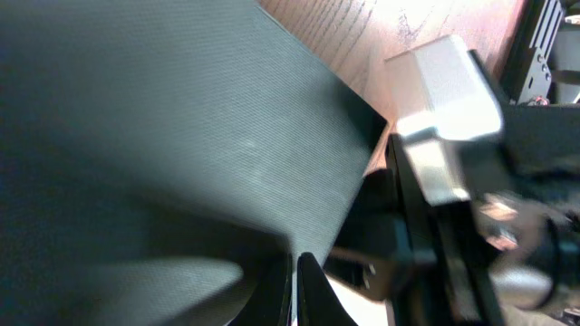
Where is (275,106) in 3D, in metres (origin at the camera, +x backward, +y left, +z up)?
(-0.086, 0.005, 0.017)

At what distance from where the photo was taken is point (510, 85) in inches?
13.68

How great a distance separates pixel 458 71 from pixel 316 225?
0.06 meters

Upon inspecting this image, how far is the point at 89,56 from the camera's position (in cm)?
6.2

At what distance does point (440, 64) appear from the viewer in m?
0.09

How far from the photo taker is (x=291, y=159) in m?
0.09

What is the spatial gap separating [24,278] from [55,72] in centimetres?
4.5

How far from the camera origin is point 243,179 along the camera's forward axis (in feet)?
0.28

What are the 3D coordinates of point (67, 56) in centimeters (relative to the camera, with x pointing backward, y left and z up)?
(-6.0, 4.7, 2.2)

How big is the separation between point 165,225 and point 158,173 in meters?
0.01

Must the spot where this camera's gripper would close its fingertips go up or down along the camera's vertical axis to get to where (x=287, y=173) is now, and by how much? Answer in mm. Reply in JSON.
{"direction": "up", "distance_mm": 31}

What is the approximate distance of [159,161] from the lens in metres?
0.07

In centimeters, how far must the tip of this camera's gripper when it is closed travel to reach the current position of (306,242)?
1.0

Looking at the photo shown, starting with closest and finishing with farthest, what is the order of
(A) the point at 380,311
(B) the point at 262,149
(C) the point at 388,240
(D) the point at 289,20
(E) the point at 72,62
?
(E) the point at 72,62 → (B) the point at 262,149 → (C) the point at 388,240 → (D) the point at 289,20 → (A) the point at 380,311

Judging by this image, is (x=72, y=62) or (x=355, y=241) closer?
(x=72, y=62)

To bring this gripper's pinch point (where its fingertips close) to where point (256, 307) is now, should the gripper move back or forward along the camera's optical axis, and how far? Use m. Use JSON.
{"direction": "back", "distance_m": 0.035}

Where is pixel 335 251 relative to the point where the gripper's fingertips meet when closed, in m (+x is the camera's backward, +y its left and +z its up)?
(-0.039, -0.021, -0.006)

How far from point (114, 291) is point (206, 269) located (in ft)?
0.07

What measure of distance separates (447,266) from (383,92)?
16.5 cm

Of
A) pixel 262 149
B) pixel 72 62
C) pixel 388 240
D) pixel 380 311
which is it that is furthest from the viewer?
pixel 380 311

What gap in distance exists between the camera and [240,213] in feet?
0.28

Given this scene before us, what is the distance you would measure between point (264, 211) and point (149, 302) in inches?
1.49

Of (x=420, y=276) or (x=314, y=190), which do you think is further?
(x=420, y=276)

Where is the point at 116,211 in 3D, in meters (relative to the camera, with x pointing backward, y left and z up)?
(-0.070, 0.042, -0.011)

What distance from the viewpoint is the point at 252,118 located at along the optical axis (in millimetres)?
83

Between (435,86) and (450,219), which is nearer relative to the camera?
(435,86)

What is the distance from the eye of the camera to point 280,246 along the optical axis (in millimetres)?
91
